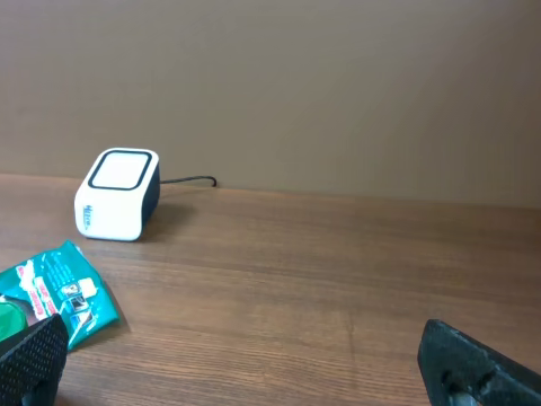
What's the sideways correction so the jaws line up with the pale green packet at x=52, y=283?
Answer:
From here, 19.1cm left.
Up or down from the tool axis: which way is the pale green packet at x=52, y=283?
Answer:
It's down in the gripper's frame.
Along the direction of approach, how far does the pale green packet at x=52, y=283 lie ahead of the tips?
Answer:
About 22.1cm along the axis.
